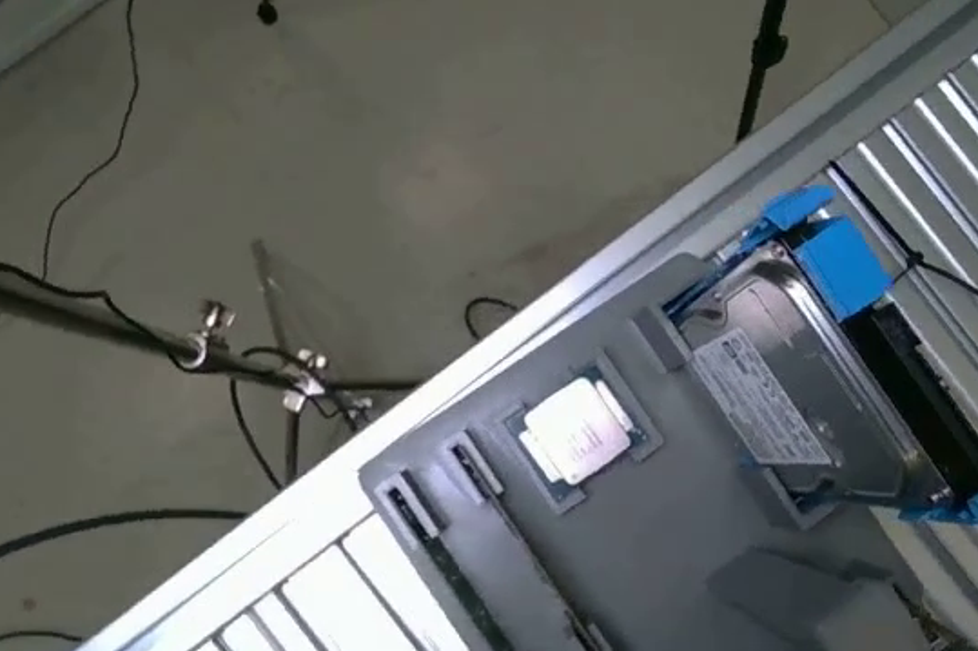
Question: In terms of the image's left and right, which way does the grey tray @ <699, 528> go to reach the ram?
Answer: Left.

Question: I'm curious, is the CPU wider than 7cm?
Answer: No.

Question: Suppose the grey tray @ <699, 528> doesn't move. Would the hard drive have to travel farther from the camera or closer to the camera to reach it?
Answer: Farther.

